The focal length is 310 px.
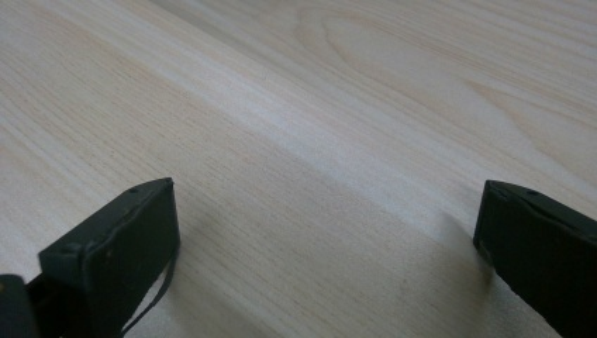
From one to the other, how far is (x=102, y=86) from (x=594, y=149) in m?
0.194

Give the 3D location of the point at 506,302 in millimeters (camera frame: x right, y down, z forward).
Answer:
(61, 39, 89)

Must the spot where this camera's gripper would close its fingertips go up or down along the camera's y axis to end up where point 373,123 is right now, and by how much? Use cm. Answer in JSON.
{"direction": "up", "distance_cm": 2.4}

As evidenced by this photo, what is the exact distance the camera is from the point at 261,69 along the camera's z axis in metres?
0.131

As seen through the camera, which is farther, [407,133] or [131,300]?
[407,133]

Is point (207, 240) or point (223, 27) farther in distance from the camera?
point (223, 27)

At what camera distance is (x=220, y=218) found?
101 mm

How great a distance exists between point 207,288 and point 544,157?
0.125 m

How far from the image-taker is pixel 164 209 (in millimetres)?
75

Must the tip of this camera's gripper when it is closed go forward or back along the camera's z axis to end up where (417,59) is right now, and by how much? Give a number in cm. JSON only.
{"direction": "forward", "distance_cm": 2.1}

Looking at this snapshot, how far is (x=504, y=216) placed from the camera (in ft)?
0.243

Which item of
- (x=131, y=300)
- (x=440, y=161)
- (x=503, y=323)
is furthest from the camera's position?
(x=440, y=161)

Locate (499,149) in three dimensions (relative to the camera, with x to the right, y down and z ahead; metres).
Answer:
(0.074, -0.007, 0.113)

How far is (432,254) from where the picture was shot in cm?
9.6

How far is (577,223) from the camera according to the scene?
0.061 meters

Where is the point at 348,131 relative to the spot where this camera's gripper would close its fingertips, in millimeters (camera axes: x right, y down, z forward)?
(10, -21, 4)

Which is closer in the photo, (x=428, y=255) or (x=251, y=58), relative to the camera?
(x=428, y=255)

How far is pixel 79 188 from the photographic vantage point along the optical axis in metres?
0.105

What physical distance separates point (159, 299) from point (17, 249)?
0.050m

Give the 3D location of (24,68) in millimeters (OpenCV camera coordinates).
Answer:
(-118, -43, 131)

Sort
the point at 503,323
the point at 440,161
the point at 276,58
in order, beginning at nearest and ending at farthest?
the point at 503,323, the point at 440,161, the point at 276,58

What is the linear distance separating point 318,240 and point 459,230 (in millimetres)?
46

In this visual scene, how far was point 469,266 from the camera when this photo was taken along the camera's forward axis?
9.4cm

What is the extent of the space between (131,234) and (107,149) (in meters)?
0.064

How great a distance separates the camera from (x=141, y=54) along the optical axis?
5.31 inches

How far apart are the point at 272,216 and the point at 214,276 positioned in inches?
1.00

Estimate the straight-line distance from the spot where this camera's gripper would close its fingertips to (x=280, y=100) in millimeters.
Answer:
39
